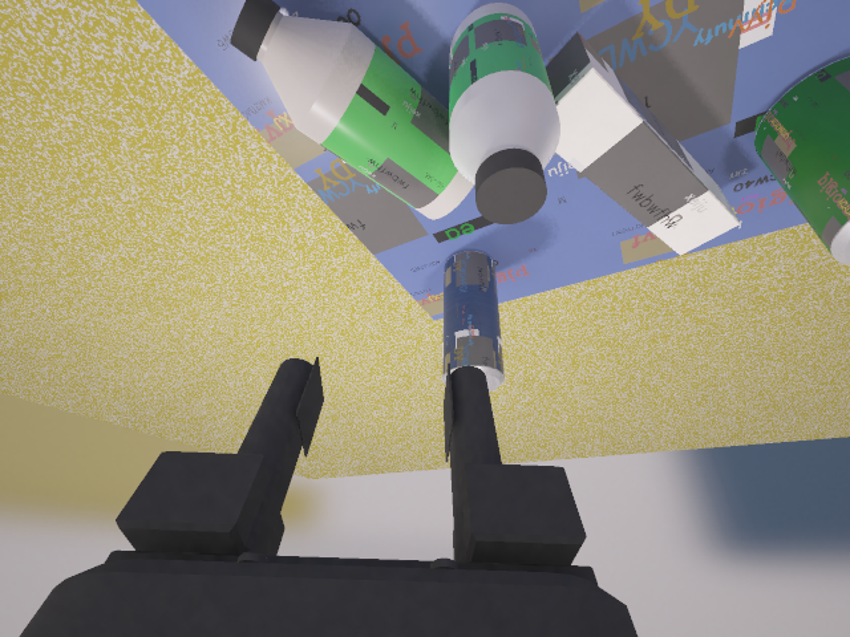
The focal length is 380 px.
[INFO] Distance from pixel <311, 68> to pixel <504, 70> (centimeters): 10
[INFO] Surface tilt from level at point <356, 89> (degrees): 39
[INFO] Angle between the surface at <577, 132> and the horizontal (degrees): 0
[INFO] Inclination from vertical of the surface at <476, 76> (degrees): 0
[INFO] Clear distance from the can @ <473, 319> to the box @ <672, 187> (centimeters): 13
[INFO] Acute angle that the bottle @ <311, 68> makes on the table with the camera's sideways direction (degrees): 40
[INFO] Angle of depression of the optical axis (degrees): 33
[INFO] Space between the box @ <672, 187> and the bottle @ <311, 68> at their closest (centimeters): 3
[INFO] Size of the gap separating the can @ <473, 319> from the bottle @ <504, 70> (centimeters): 14
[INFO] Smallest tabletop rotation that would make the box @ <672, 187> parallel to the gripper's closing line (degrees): 33
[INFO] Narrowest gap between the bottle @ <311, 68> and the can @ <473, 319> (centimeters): 9
